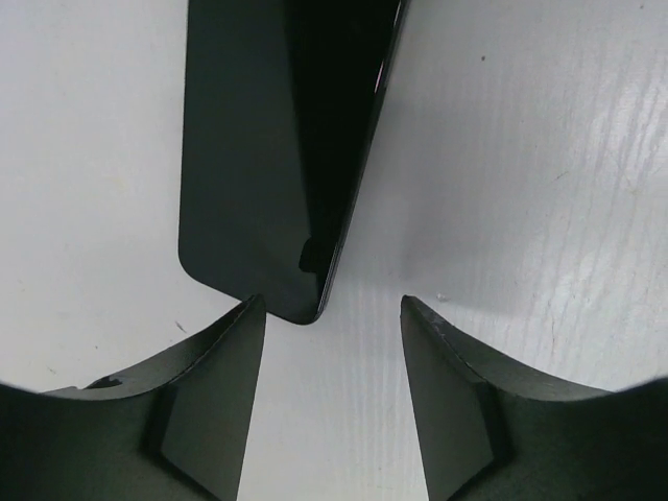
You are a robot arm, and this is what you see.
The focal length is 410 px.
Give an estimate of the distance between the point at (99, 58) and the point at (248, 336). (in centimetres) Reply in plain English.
About 13.1 cm.

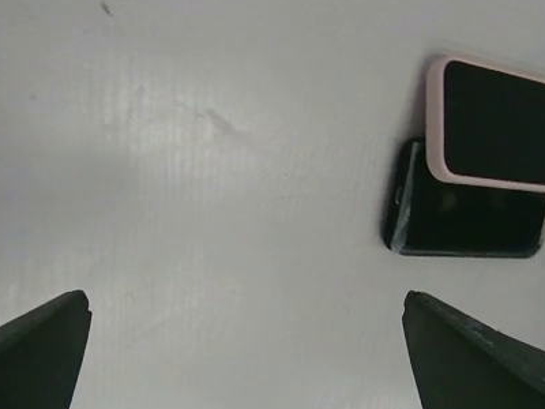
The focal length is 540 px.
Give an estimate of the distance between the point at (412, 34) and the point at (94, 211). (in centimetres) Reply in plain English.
About 20.7 cm.

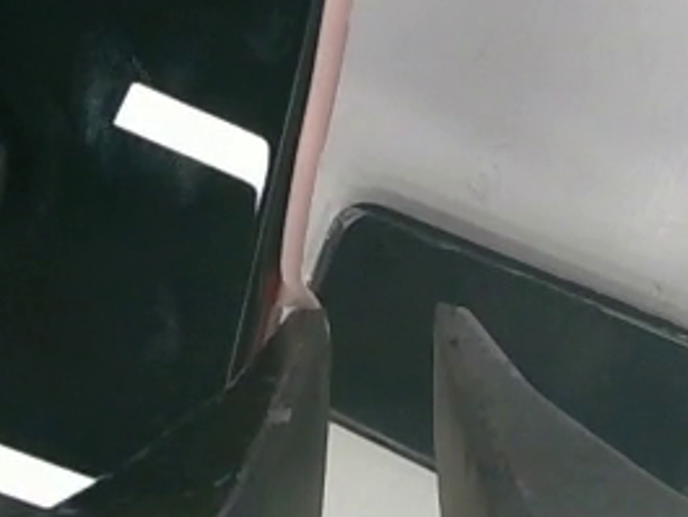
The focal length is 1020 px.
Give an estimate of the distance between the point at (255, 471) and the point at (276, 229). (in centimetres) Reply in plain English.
About 4.8 cm.

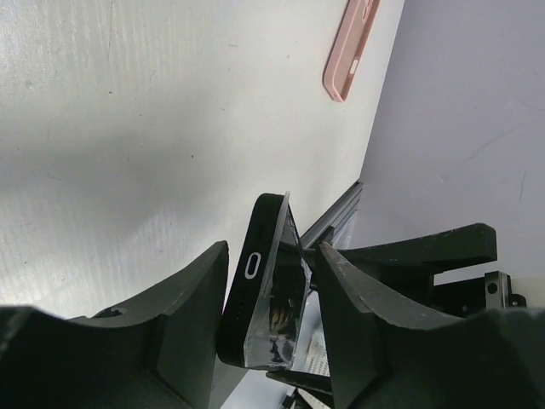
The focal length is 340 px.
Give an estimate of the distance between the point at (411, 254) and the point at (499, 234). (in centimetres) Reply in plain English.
About 63.3 cm.

